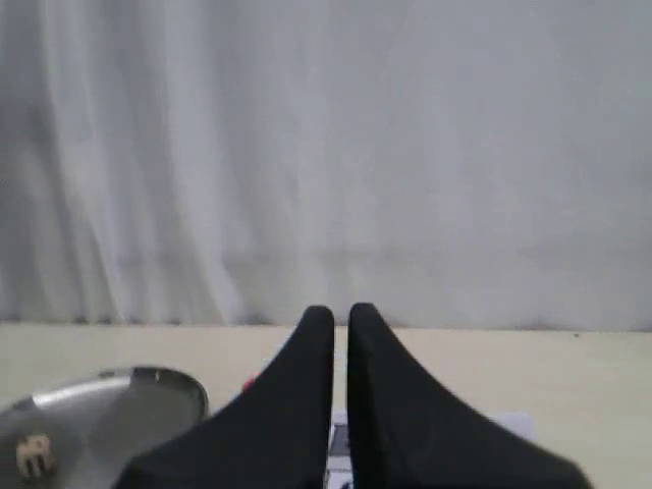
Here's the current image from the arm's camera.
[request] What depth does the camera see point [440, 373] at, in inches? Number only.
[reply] 23.7
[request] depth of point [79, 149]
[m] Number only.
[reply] 0.760
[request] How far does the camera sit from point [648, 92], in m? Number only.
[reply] 0.590
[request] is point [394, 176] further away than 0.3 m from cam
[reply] Yep
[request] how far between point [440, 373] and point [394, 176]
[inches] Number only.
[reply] 10.2
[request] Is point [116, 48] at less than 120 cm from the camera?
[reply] Yep
